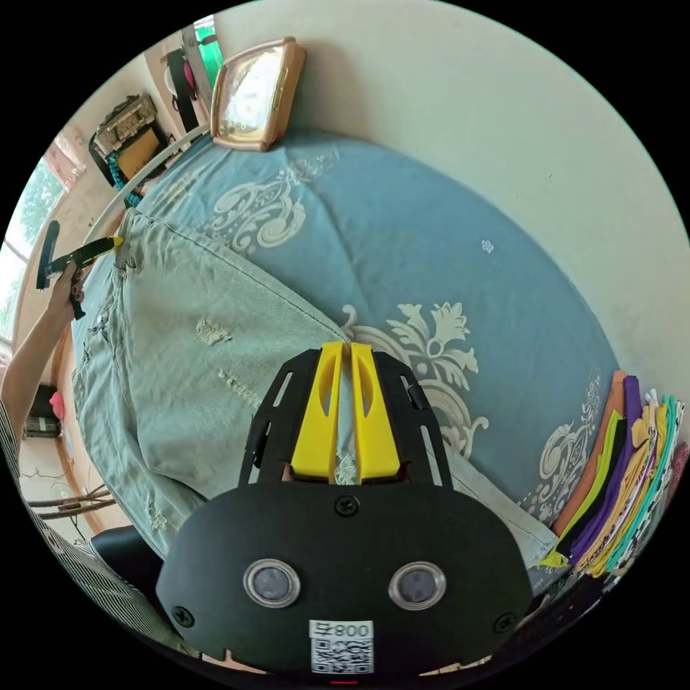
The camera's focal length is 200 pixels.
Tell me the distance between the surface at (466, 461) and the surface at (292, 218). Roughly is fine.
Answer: The vector from the surface at (466, 461) to the surface at (292, 218) has a length of 45 centimeters.
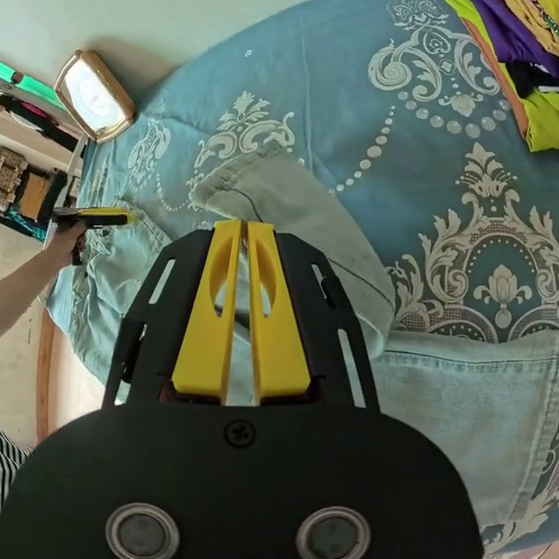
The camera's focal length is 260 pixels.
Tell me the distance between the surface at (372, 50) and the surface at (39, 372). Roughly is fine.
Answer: The vector from the surface at (372, 50) to the surface at (39, 372) has a length of 406 centimeters.
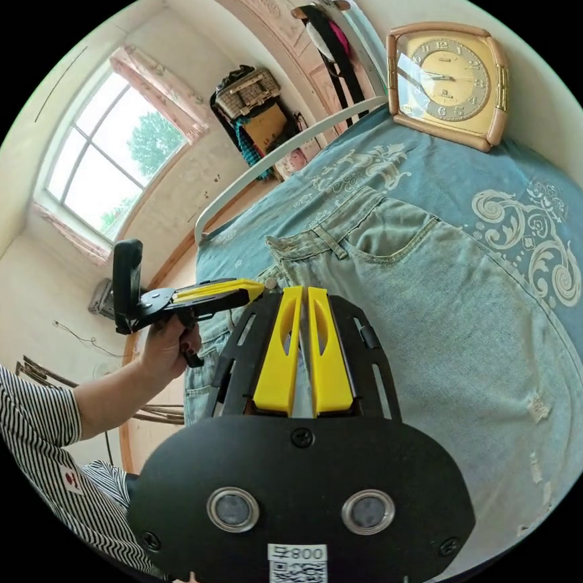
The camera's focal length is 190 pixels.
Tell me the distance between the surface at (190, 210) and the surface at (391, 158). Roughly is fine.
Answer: The vector from the surface at (190, 210) to the surface at (391, 158) has a length of 281 centimeters.
